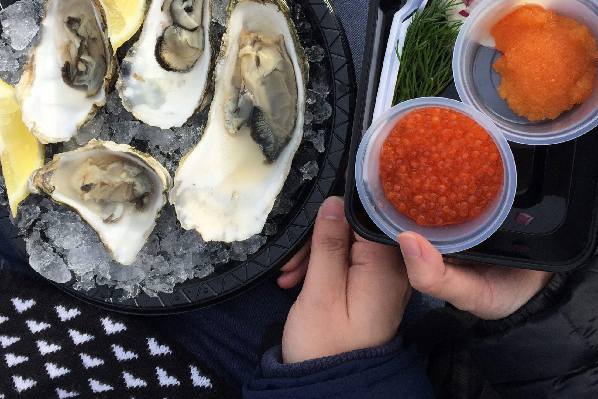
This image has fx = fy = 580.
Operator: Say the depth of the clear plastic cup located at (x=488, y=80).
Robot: 11.9 inches
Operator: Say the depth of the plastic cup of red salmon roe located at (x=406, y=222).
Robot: 11.1 inches
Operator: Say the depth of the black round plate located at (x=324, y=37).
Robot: 11.6 inches
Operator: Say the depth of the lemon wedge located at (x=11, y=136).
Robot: 12.1 inches
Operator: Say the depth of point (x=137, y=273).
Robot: 12.3 inches
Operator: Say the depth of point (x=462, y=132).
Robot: 10.6 inches
